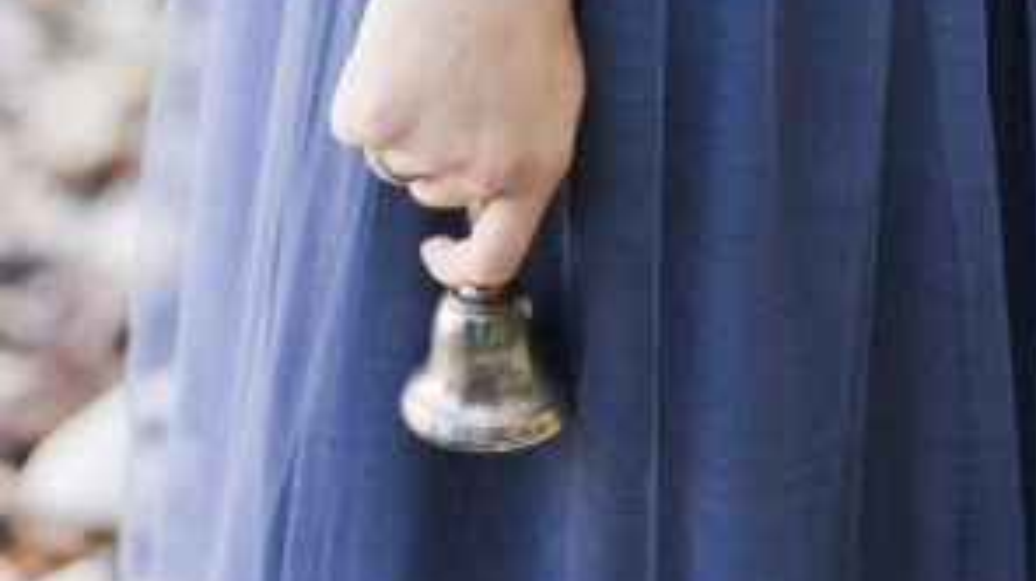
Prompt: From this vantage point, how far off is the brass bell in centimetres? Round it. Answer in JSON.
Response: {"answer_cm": 120}

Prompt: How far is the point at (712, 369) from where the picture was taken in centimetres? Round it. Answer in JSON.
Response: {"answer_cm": 124}

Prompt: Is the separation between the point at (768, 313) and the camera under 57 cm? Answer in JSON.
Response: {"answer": false}

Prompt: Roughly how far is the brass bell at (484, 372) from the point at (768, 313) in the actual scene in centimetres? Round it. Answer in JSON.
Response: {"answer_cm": 10}

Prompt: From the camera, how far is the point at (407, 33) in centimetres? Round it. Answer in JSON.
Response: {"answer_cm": 115}

